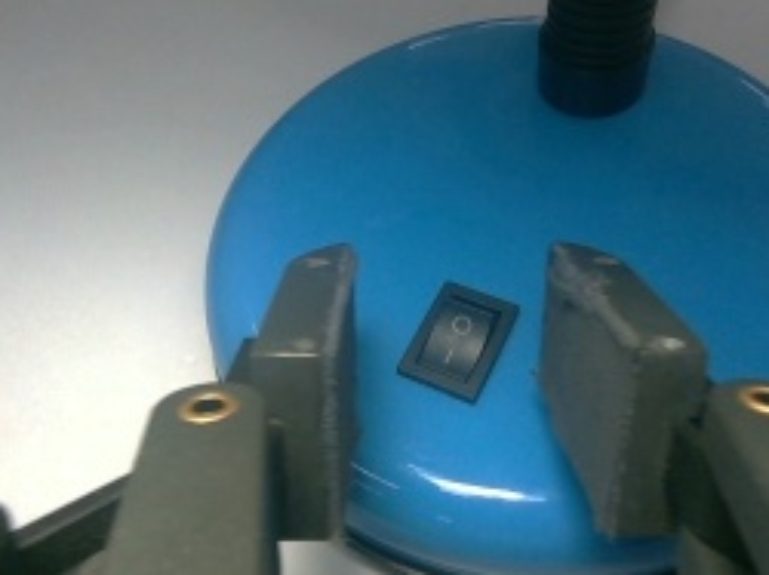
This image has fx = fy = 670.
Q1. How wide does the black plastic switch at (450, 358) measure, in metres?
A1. About 0.014 metres.

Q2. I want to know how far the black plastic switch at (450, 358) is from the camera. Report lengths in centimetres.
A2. Looks like 11.8 centimetres.

